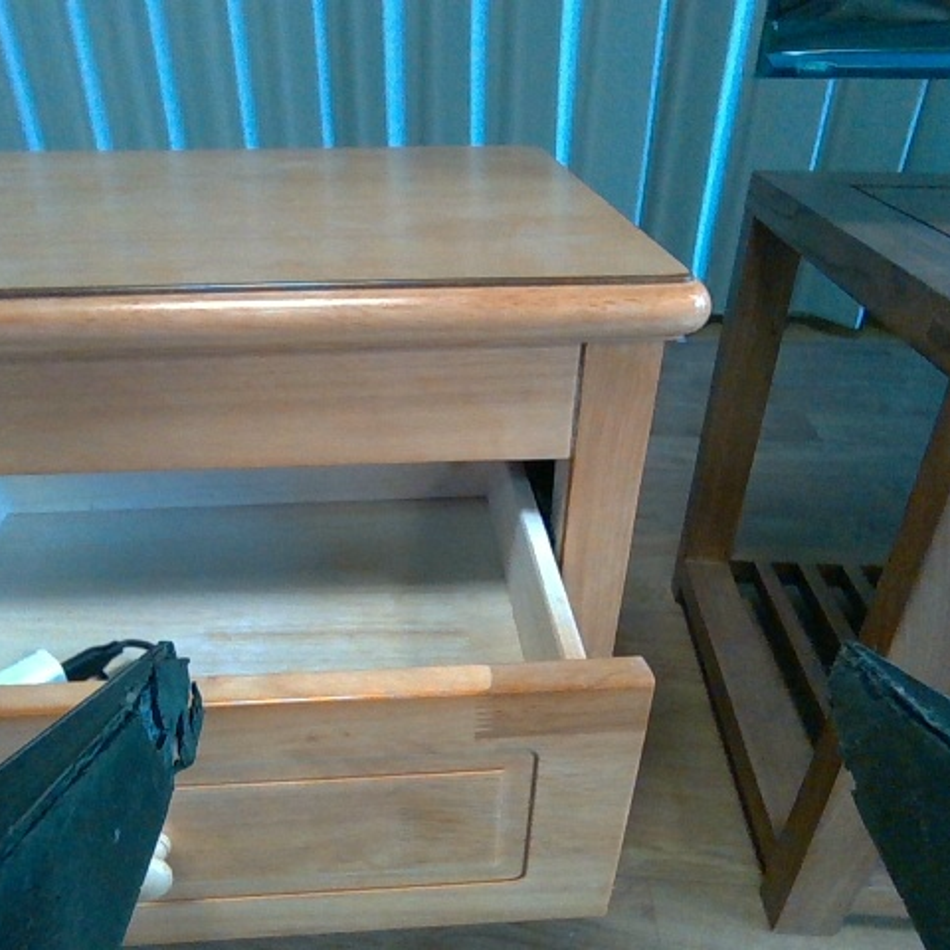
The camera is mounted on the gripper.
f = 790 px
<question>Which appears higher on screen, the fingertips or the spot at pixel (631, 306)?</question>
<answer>the spot at pixel (631, 306)</answer>
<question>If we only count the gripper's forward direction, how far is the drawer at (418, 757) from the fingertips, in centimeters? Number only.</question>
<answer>12.1</answer>
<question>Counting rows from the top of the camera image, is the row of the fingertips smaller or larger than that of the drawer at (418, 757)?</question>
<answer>smaller</answer>
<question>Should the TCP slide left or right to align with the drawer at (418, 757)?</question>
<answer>left</answer>
